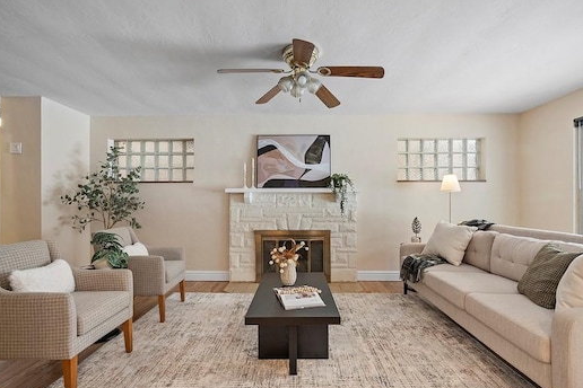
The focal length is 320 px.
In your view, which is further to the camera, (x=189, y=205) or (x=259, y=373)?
(x=189, y=205)

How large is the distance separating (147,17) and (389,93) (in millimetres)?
2562

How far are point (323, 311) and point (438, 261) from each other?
184cm

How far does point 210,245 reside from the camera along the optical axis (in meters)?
4.67

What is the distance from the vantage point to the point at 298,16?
2219mm

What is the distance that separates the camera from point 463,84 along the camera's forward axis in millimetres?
3437

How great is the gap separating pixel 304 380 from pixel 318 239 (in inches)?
107

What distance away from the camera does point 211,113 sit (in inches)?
181

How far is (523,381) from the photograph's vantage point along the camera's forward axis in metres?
1.88

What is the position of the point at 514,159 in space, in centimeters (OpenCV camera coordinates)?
(323, -49, 464)

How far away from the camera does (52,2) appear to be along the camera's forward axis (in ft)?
6.90

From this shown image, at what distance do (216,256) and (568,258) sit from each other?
3930 mm

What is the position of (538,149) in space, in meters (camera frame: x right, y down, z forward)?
(3.30, -0.59, 4.29)

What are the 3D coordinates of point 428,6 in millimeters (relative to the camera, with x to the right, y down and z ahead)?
(877, -1193, 2106)

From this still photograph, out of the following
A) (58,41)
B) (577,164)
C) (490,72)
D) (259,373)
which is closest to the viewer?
(259,373)

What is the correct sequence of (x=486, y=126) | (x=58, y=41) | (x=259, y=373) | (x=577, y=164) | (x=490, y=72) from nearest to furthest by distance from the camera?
1. (x=259, y=373)
2. (x=58, y=41)
3. (x=490, y=72)
4. (x=577, y=164)
5. (x=486, y=126)

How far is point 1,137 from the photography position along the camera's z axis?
3886mm

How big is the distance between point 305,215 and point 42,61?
3.27 m

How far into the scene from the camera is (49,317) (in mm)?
1702

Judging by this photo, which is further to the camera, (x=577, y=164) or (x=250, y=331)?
(x=577, y=164)

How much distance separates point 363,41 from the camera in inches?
100

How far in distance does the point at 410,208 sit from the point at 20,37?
454cm

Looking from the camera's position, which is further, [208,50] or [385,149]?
[385,149]
